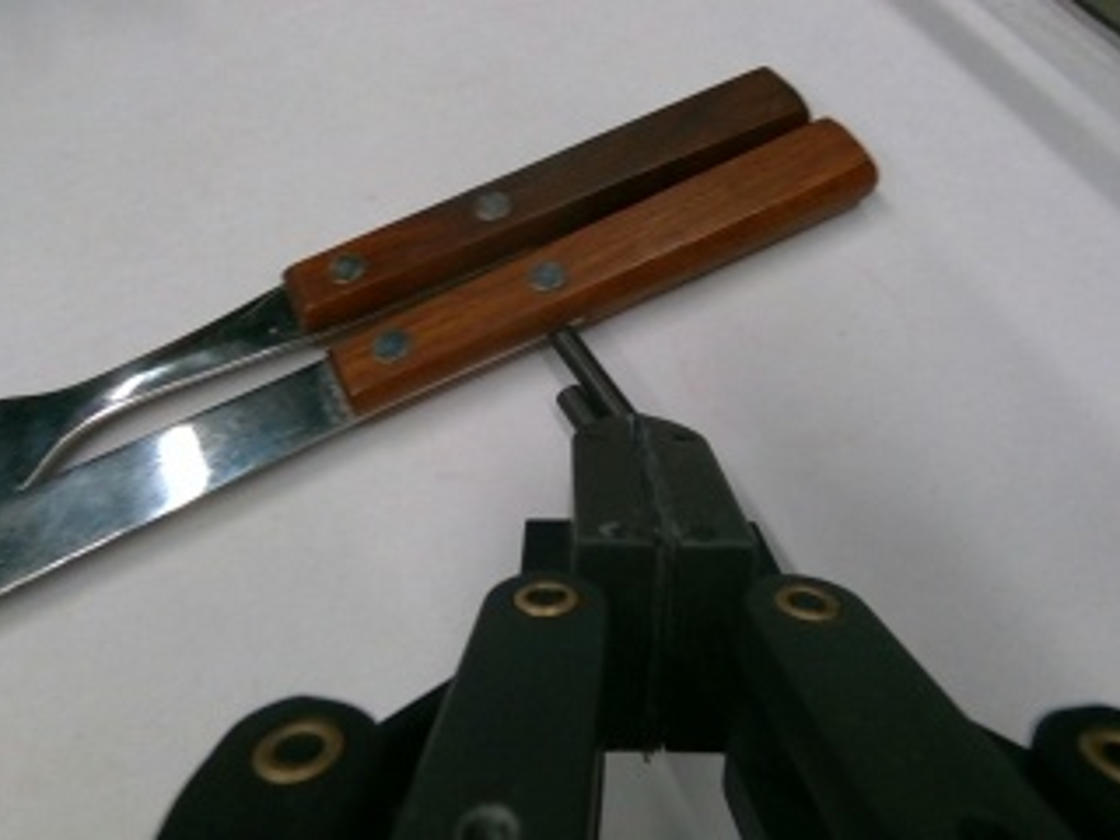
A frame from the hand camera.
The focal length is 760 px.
**Question:** Quick check: width of the amber handle at pixel 782,187? [mm]
**Answer:** around 14 mm

**Question:** I'd like the distance from the camera to the amber handle at pixel 782,187. [mm]
**Answer:** around 127 mm

**Question:** Roughly how long would you say the amber handle at pixel 782,187 is? [mm]
**Answer:** around 95 mm

